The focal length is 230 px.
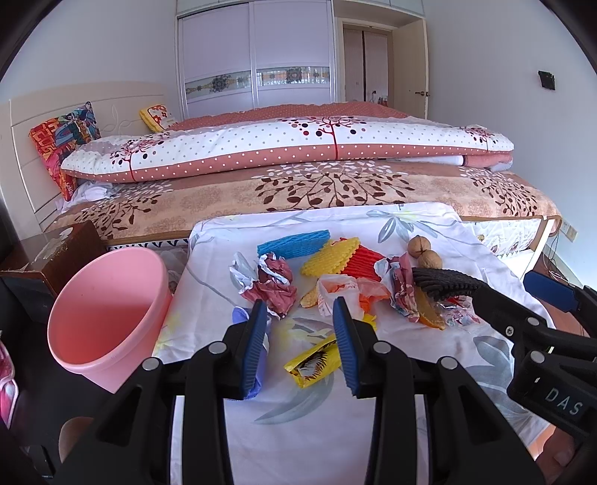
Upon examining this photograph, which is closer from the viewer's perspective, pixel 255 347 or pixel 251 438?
pixel 255 347

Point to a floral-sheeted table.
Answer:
[335,430]

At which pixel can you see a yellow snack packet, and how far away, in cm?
(311, 363), 17.2 cm

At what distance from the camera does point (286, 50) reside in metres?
1.806

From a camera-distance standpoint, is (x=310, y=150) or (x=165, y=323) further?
(x=310, y=150)

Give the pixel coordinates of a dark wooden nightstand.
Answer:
(63,247)

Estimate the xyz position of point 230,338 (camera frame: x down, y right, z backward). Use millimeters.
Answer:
(38, -29, -87)

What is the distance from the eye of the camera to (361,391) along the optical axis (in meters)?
0.065

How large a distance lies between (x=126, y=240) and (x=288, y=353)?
43.8cm

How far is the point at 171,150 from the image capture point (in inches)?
21.64

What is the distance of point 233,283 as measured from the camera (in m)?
0.286

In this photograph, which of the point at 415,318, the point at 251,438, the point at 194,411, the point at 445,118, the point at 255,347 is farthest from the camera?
the point at 445,118

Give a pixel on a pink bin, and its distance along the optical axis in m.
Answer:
[106,312], 0.290 m

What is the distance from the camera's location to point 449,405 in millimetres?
45

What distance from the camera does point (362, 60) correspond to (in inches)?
100.82

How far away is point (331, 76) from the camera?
2020 mm

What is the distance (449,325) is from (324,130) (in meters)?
0.559

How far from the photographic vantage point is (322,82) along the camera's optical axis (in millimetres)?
2064

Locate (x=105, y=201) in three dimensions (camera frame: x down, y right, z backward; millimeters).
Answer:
(-146, -639, -545)

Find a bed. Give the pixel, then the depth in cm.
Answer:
(298,186), 49.4 cm

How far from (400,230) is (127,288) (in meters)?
0.485

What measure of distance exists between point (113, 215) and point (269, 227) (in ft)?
1.511
